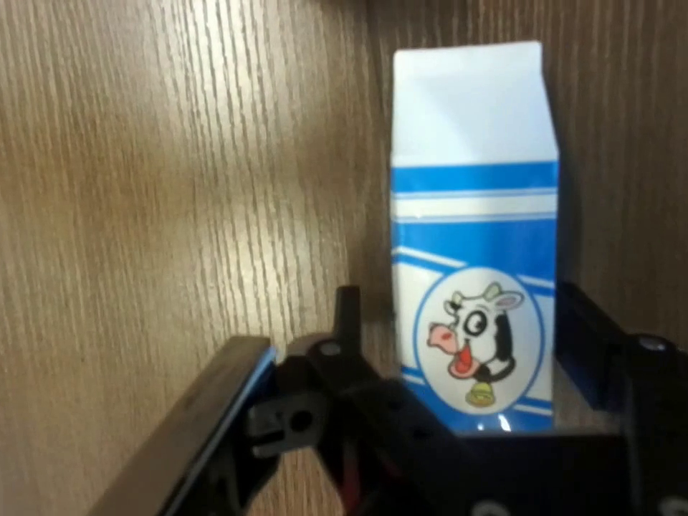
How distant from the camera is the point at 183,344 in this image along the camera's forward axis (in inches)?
7.72

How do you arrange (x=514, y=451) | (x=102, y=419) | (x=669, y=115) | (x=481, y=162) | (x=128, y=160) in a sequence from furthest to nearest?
(x=102, y=419) → (x=128, y=160) → (x=669, y=115) → (x=481, y=162) → (x=514, y=451)

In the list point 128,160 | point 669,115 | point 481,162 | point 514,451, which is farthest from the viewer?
point 128,160

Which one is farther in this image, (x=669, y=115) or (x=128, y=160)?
(x=128, y=160)

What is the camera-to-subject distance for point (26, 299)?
0.20 metres

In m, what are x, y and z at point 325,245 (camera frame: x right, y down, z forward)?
(-0.006, -0.004, 0.180)

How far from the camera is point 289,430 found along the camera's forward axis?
3.79 inches

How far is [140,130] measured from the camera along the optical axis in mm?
182

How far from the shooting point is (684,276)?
0.17 m

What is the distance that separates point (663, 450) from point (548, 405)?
0.181 ft

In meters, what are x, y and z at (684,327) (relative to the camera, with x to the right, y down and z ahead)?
(0.112, 0.023, 0.168)

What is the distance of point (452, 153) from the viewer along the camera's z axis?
0.13m

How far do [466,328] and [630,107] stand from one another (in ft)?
0.29

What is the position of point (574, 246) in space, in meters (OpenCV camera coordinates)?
(0.075, -0.004, 0.168)

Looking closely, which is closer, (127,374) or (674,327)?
(674,327)

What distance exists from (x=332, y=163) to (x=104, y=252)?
8.9cm

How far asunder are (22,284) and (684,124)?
9.16 inches

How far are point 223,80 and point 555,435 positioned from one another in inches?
5.64

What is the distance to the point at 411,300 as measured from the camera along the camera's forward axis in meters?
0.14

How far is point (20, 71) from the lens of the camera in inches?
7.24

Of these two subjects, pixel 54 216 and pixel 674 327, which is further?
pixel 54 216

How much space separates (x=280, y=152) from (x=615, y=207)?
0.361ft

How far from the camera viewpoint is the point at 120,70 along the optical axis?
0.586 ft
